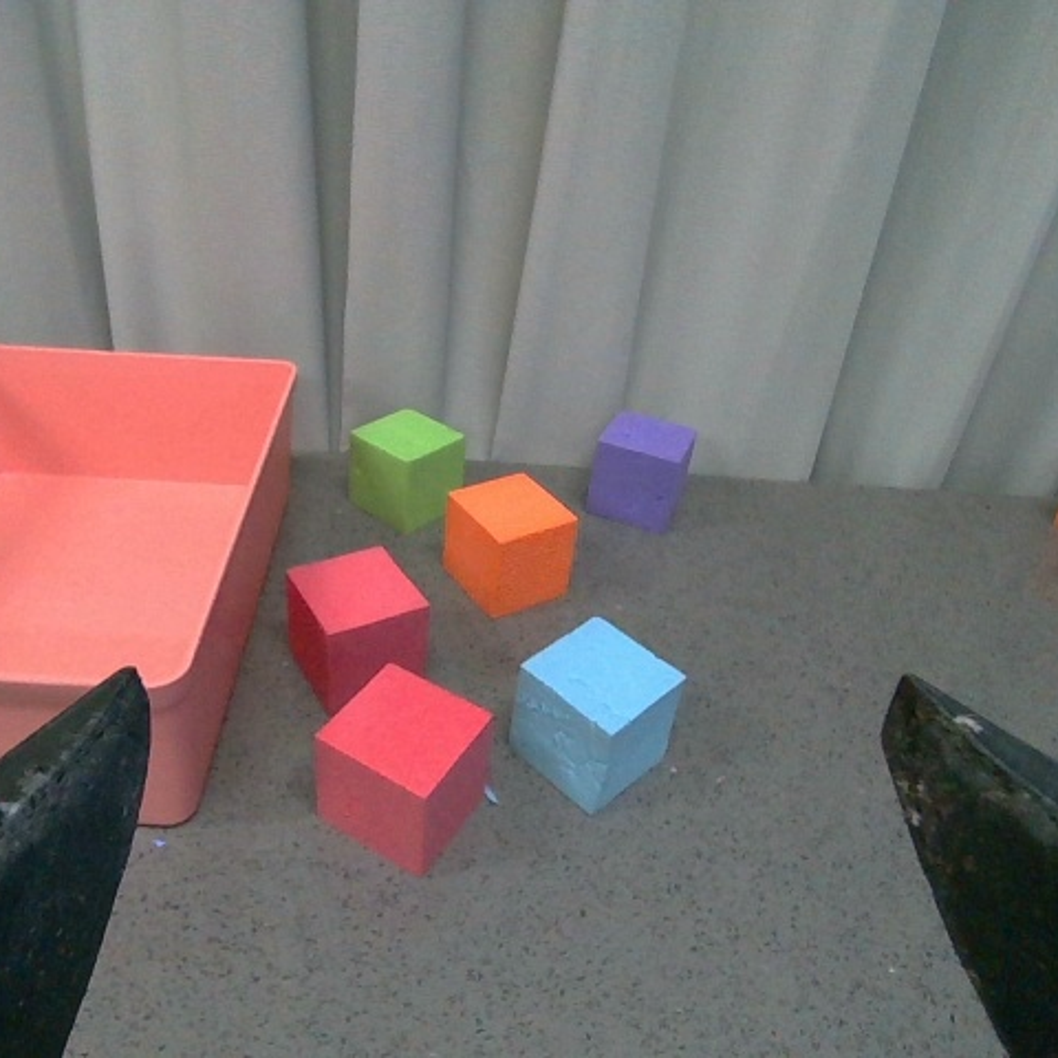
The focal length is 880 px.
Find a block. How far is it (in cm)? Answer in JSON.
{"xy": [402, 754], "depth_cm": 38.2}
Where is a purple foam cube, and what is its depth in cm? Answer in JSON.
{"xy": [642, 452], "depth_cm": 63.1}
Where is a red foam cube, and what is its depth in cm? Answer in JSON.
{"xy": [358, 616], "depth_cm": 45.6}
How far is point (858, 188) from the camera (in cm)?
59.8
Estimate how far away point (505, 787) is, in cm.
44.5
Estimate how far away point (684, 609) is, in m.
0.578
